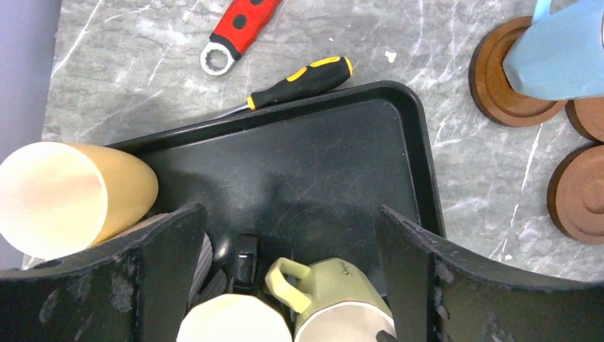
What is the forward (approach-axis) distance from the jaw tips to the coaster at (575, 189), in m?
0.117
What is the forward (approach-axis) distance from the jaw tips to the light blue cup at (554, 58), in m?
0.144
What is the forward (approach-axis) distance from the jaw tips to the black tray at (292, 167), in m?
0.125
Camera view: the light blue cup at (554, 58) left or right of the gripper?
right
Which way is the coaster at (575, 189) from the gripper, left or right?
right
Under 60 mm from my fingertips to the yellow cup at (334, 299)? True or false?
false
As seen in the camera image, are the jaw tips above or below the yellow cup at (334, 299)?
above
